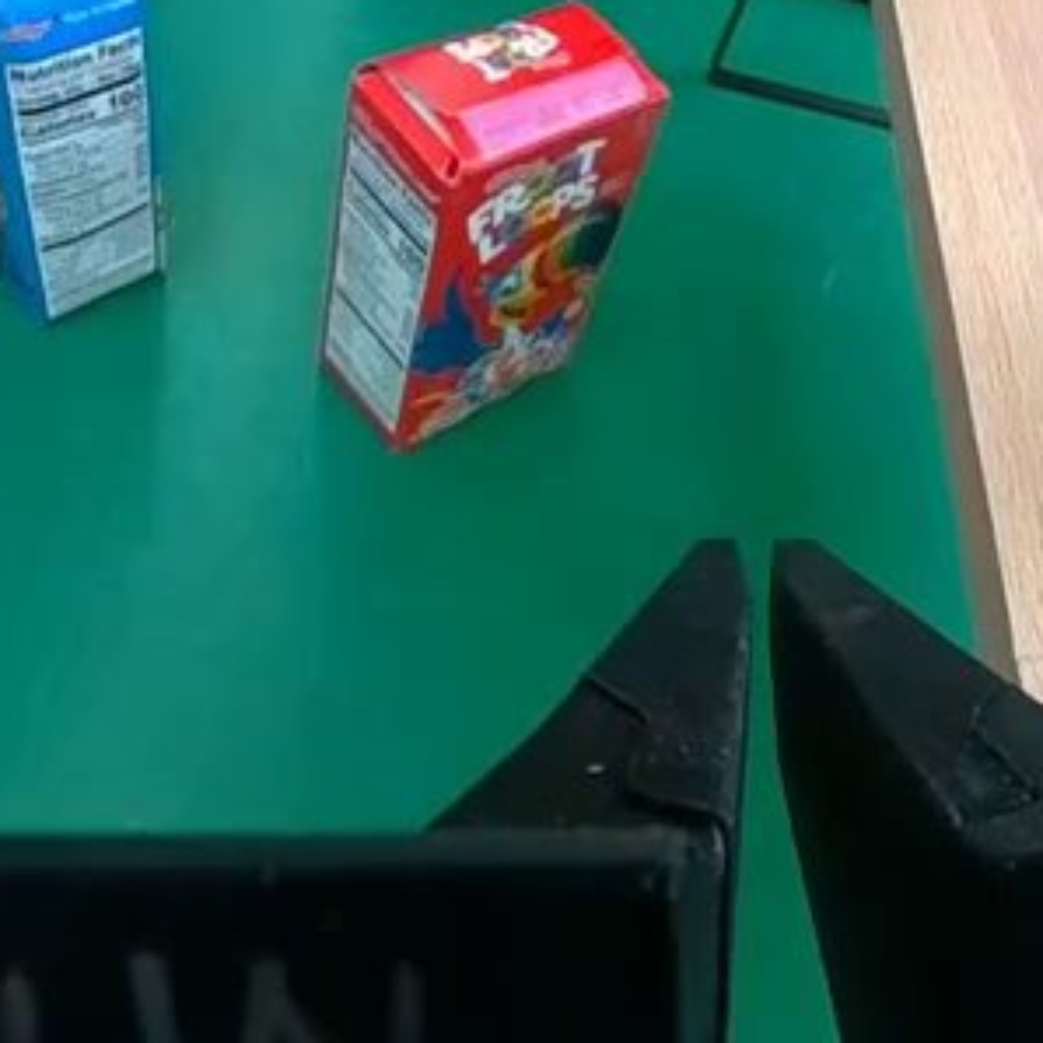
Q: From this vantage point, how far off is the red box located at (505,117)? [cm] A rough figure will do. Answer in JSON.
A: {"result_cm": 27}
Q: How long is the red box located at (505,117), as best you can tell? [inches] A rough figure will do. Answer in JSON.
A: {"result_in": 5}
